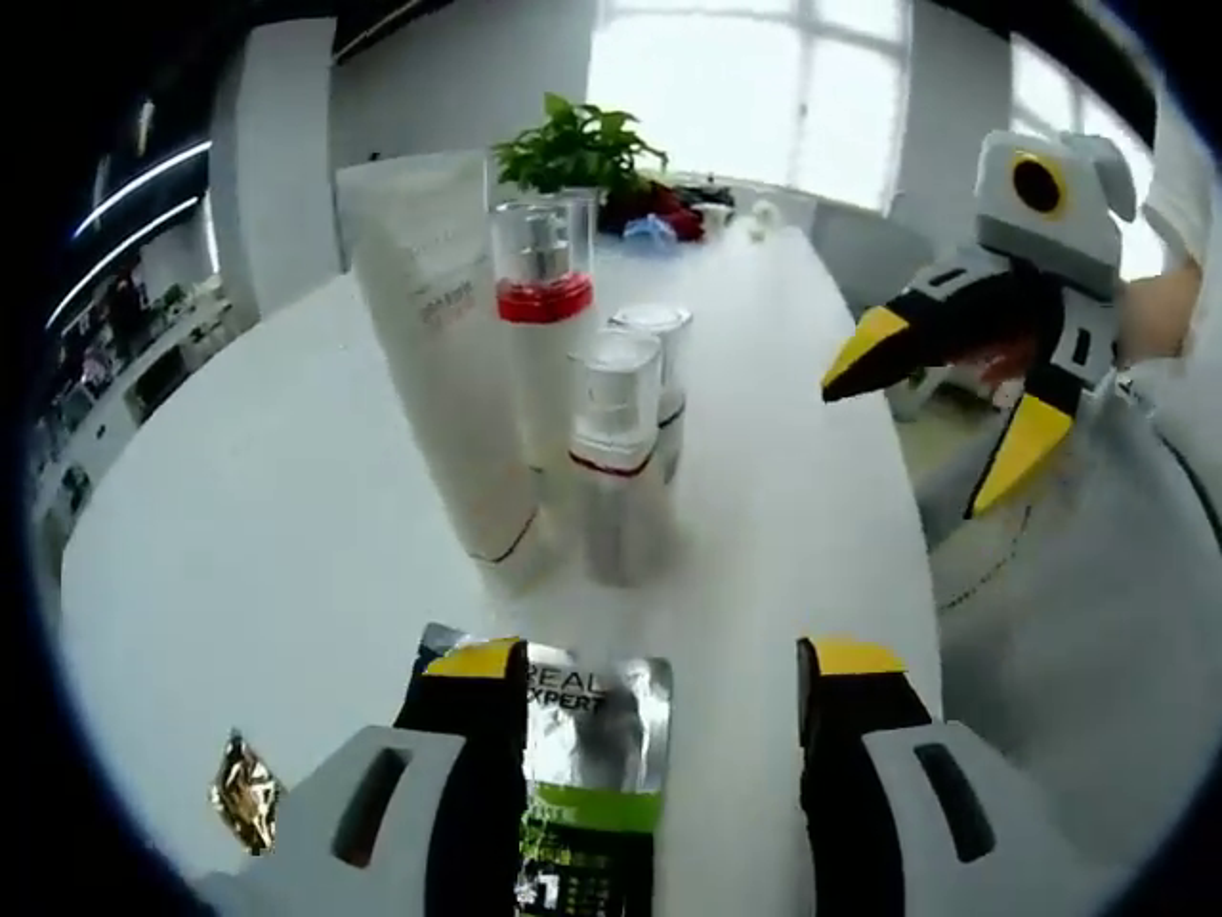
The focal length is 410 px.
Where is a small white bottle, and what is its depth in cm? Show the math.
Pixel: (621, 501)
Edges: (572, 460), (655, 455)
Size in the image = √((655 − 572)² + (460 − 455)²) = 83 px
Real size ≈ 3.0 cm
Distance from the camera = focal length × real size ÷ size in the image = 410 × 3.0 ÷ 83 = 14.8 cm
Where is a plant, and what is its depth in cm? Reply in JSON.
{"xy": [587, 148], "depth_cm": 68.1}
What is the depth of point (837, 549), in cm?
22.1
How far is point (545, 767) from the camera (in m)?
0.13
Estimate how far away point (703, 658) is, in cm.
17.2
